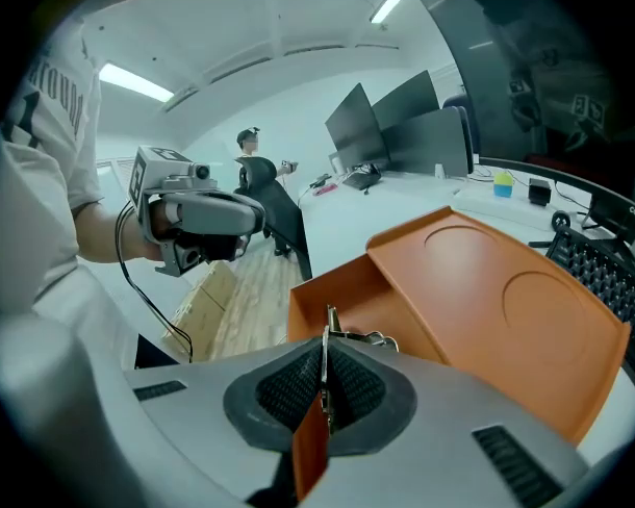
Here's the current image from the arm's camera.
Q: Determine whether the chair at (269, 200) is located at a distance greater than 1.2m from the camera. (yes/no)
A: No
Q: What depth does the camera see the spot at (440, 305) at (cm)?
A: Roughly 9.8cm
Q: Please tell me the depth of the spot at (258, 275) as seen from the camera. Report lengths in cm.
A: Roughly 218.3cm
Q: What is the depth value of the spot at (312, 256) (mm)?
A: Roughly 406mm
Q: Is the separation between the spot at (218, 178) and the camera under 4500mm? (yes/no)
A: Yes
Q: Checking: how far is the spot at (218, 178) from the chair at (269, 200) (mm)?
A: Roughly 2662mm
